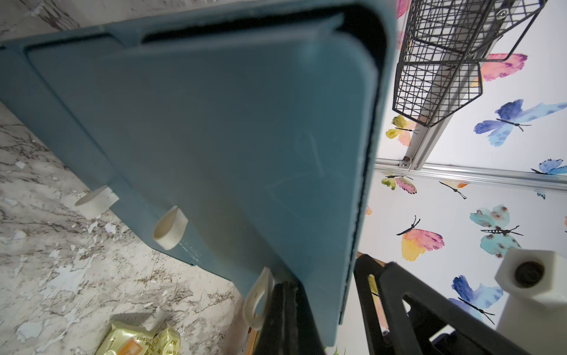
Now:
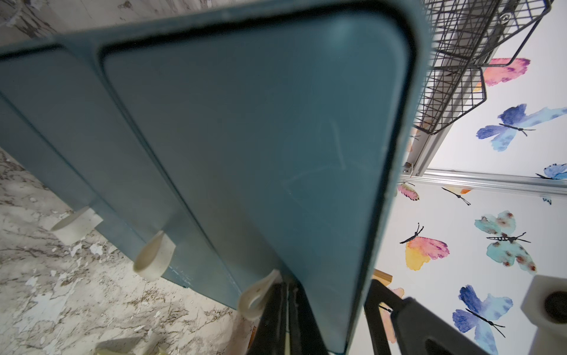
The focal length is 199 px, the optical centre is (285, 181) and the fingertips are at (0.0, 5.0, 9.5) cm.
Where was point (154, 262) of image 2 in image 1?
[170, 232]
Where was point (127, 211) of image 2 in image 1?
[143, 187]
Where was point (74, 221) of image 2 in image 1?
[94, 198]
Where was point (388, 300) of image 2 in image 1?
[374, 270]
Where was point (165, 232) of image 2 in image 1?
[178, 207]
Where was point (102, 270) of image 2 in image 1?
[115, 248]
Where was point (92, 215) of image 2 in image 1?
[109, 194]
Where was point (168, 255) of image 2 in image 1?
[182, 228]
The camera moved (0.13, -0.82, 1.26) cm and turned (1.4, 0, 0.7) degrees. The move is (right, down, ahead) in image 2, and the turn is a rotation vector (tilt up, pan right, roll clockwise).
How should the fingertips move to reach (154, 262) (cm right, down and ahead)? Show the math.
Match in image 1: (170, 232)
Lens distortion: small
With the camera's turn undone = (170, 232) rotated by (-1.4, 0, -0.7) degrees = (170, 239)
Disparity in y = 239 - 262 = -23 px
Pixels from centre = 239 - 181 = 58 px
Depth = (focal length · move down - pixels from centre · move ahead) / disparity = (199 · (-0.82) - 58 · 1.26) / (-23) = (-163.18 - 73.08) / (-23) = -236.26 / (-23) = 10.3 cm
Right of the camera ≈ -6.8 cm
Down from the camera ≈ 3.9 cm
Offset = (right, down, depth) - fingertips = (-6.8, 3.9, 10.3) - (0.0, 5.0, 9.5) = (-6.8, -1.1, 0.8) cm
Is that point where the fingertips would close? no
